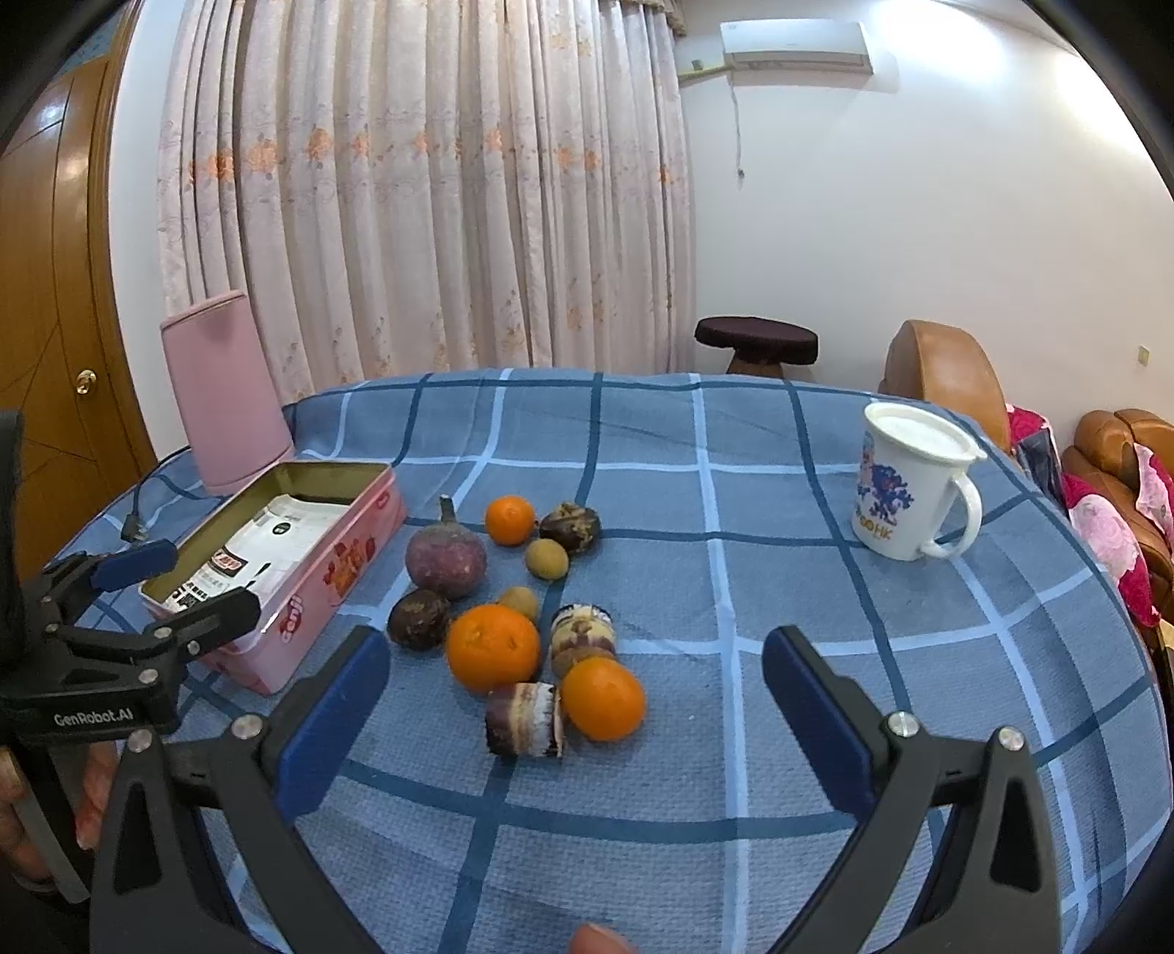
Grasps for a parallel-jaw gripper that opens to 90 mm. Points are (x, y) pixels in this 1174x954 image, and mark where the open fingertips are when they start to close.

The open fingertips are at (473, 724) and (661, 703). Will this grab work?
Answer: Yes

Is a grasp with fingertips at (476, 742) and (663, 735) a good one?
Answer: Yes

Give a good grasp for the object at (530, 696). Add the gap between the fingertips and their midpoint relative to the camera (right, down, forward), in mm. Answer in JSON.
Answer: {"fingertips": [[478, 695], [652, 680]], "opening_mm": 86, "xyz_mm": [-4, 91, 205]}

